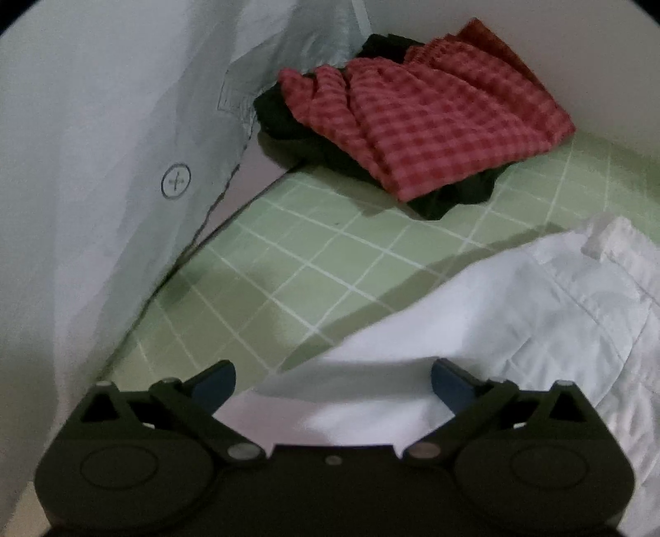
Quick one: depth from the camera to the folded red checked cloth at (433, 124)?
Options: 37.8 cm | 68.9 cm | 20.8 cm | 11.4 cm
20.8 cm
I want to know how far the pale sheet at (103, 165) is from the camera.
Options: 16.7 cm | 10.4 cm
16.7 cm
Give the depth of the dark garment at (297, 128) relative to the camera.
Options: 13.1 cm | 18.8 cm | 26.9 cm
26.9 cm
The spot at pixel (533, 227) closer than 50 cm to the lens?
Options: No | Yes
Yes
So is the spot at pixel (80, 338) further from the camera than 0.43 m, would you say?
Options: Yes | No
No
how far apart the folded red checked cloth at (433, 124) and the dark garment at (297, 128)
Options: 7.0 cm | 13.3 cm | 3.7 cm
13.3 cm
